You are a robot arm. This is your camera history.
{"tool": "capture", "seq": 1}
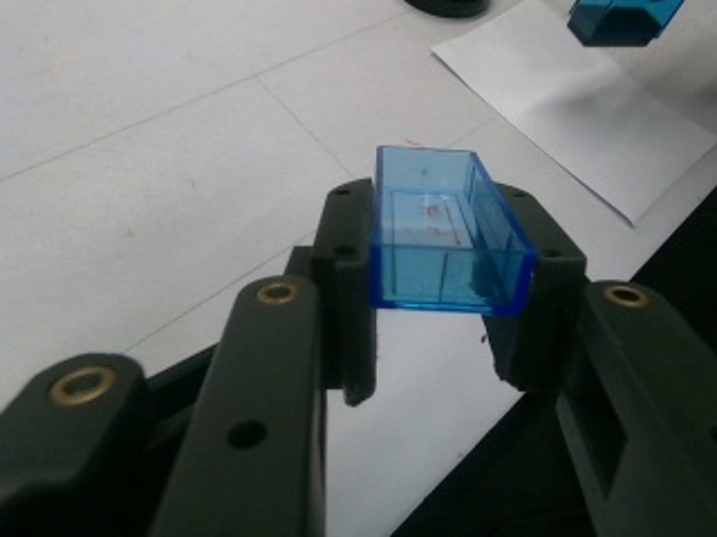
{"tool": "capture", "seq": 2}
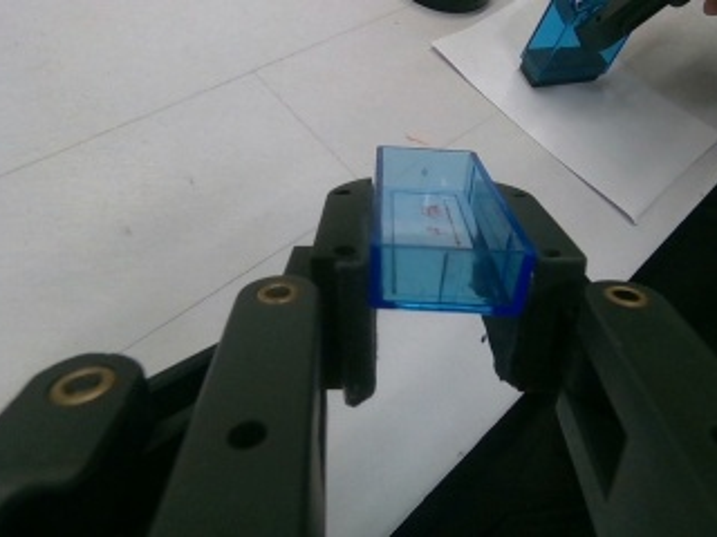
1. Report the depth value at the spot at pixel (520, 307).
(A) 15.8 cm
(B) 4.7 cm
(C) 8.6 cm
C
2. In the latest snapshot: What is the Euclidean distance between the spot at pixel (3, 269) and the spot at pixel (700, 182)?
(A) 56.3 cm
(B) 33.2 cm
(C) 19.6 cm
B
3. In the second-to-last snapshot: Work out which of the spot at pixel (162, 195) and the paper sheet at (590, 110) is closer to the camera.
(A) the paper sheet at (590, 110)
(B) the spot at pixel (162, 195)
B
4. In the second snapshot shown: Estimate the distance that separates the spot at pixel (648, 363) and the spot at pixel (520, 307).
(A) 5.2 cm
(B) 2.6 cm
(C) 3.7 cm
B
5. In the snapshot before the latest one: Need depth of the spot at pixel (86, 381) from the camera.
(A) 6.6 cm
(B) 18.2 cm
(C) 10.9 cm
A
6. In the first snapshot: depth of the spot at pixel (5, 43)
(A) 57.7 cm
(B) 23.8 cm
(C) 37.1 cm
B
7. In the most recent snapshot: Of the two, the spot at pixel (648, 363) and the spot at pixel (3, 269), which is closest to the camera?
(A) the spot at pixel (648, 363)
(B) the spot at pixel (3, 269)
A
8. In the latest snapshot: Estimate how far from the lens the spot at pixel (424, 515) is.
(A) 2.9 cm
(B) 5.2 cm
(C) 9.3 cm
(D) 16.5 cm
D
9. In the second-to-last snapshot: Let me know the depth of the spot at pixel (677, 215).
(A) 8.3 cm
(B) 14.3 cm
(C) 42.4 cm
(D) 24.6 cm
D
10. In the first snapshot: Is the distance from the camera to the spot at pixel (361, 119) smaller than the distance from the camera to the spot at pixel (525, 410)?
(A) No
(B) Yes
A
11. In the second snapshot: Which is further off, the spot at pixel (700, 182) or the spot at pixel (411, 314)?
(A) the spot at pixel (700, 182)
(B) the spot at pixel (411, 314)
A
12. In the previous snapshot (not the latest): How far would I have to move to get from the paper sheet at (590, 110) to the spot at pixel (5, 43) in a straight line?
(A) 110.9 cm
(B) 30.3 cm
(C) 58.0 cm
B
